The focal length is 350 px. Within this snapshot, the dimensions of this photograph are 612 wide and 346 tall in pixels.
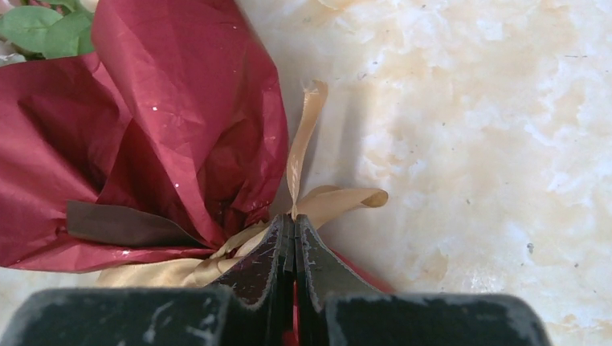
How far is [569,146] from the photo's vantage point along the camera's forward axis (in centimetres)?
21.7

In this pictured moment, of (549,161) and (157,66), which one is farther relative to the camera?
(549,161)

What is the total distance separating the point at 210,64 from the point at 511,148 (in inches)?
7.53

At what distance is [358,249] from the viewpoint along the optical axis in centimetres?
23.3

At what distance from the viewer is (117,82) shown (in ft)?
0.528

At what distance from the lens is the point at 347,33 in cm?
26.3

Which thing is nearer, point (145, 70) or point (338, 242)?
point (145, 70)

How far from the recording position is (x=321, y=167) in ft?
0.815

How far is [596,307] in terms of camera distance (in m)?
0.199

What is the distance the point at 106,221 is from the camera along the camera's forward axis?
170 mm

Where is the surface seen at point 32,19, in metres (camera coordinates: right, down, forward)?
(-0.186, -0.104, 0.232)

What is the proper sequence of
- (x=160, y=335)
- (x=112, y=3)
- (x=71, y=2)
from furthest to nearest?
(x=71, y=2) → (x=112, y=3) → (x=160, y=335)

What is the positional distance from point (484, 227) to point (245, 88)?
0.169 m

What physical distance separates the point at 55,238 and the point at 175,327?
20.1cm

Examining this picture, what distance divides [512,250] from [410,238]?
0.200 ft

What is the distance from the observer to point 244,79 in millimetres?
182

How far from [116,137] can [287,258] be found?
0.162 metres

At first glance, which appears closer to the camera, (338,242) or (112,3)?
(112,3)

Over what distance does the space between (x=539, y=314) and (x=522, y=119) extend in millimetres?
121

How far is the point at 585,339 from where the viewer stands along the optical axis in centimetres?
19.7

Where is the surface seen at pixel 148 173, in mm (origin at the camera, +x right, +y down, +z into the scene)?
(-90, 0, 196)

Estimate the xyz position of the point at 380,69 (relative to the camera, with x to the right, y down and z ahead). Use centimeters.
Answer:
(5.4, -7.5, 25.3)

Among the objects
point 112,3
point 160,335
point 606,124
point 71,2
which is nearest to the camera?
point 160,335
